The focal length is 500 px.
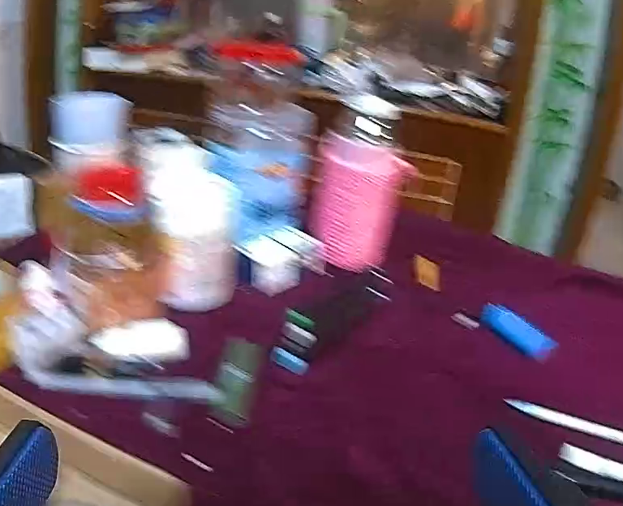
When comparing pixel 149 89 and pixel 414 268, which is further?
pixel 149 89

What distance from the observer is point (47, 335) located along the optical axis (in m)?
0.32

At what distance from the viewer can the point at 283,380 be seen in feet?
1.22

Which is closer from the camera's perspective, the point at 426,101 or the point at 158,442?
the point at 158,442

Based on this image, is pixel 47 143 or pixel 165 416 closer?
pixel 165 416

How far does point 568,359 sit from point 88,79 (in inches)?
56.57

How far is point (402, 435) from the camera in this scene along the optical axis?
0.34 m

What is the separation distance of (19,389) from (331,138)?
0.38m

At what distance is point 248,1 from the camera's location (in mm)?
1313

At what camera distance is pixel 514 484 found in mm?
85

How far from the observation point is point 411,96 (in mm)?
1164

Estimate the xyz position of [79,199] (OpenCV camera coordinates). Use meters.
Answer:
(-0.167, -0.041, 0.332)

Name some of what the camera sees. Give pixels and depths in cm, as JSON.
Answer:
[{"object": "blue lighter", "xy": [520, 330], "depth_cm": 45.7}]

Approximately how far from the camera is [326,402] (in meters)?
0.35

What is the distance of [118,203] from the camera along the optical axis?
1.090ft

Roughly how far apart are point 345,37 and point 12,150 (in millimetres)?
1089

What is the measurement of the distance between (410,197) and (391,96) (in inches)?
10.08

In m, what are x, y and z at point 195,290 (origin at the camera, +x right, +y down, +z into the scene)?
(-0.102, 0.033, 0.430)
